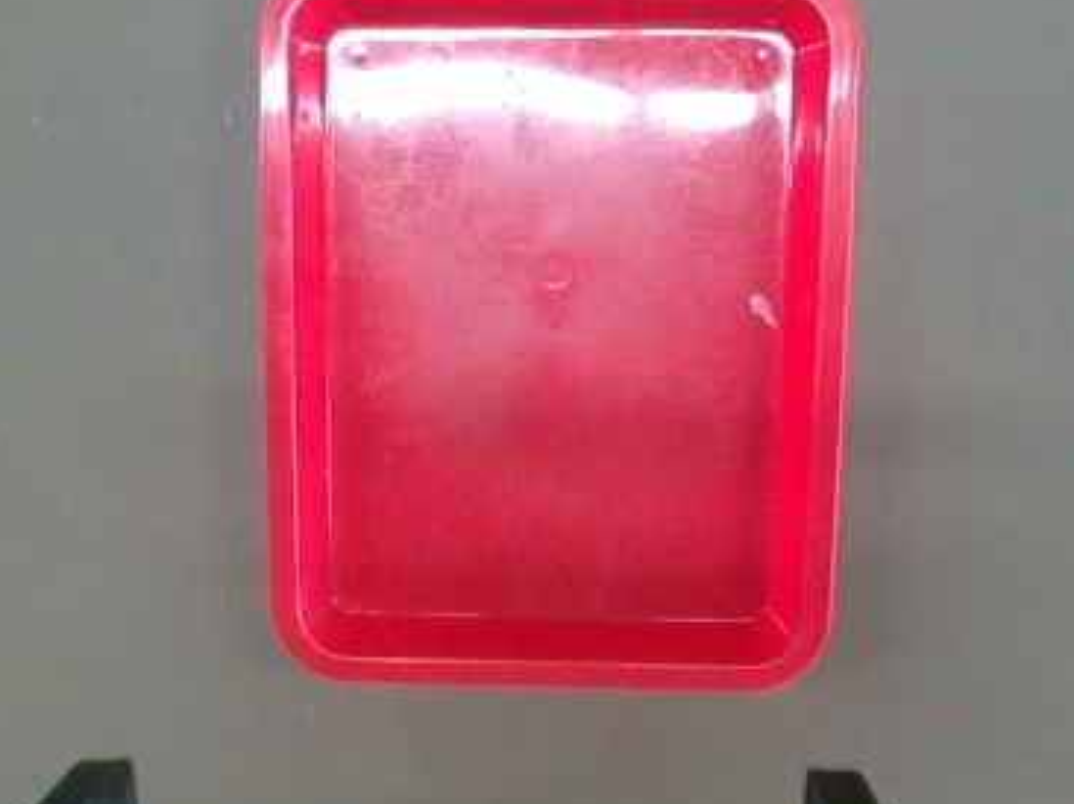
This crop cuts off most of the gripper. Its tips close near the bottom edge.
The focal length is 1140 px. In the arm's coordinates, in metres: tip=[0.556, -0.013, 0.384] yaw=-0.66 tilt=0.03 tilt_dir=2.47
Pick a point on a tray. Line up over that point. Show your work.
Tray: at (559, 183)
Where the gripper would land: (553, 411)
Error right in the image ≈ 0.004 m
Error up in the image ≈ 0.108 m
Image right, in the arm's axes = (cos(yaw), sin(yaw)) = (cos(-0.66), sin(-0.66)) = (0.790, -0.613)
Image up, in the arm's axes = (-sin(yaw), cos(yaw)) = (0.613, 0.790)
Move = error right * image right + error up * image up = 0.004 * (0.790, -0.613) + 0.108 * (0.613, 0.790) = (0.069, 0.083) m
New position = tip + move = (0.556, -0.013) + (0.069, 0.083) = (0.625, 0.070) m
Distance to move = sqrt(0.069^2 + 0.083^2) = 0.108 m
Lined up already (within 0.02 m)? 0.108 >= 0.02, so no
